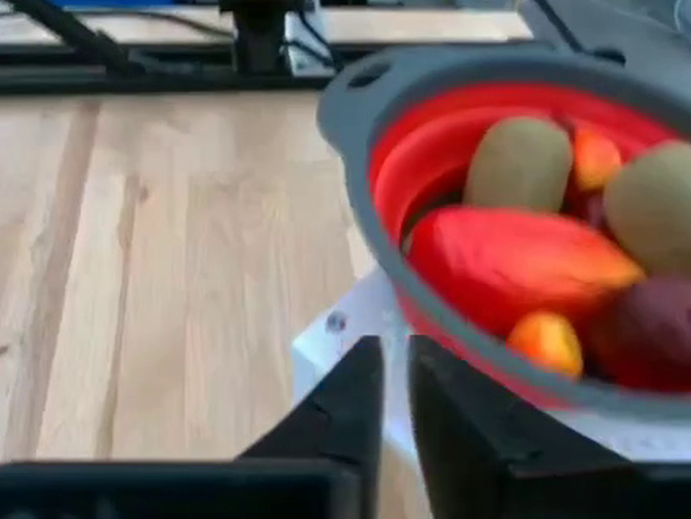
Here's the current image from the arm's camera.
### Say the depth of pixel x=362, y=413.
Pixel x=362, y=413 sits about 2.7 in away.

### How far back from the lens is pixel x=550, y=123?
The depth is 10.1 in.

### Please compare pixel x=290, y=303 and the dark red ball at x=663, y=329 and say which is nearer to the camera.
Closer: the dark red ball at x=663, y=329

